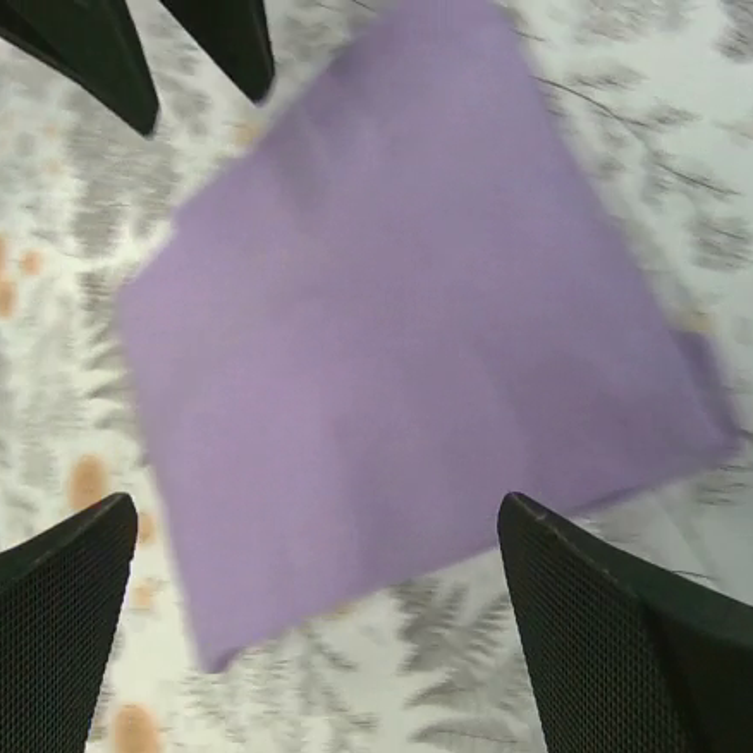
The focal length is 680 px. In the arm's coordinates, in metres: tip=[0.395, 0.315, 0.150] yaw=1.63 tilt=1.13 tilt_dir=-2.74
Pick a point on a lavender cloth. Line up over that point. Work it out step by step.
Lavender cloth: at (396, 325)
Going straight down, the gripper lands at: (519, 513)
Error right in the image ≈ -0.048 m
Error up in the image ≈ 0.079 m
Image right, in the arm's axes = (cos(yaw), sin(yaw)) = (cos(1.63), sin(1.63)) = (-0.059, 0.998)
Image up, in the arm's axes = (-sin(yaw), cos(yaw)) = (-0.998, -0.059)
Move = error right × image right + error up × image up = -0.048 × (-0.059, 0.998) + 0.079 × (-0.998, -0.059) = (-0.076, -0.053) m
Goal = tip + move = (0.395, 0.315) + (-0.076, -0.053) = (0.319, 0.262) m
Length of the move = √((-0.076)² + (-0.053)²) = 0.093 m
Already lined up (within 0.02 m)? 0.093 ≥ 0.02, so no
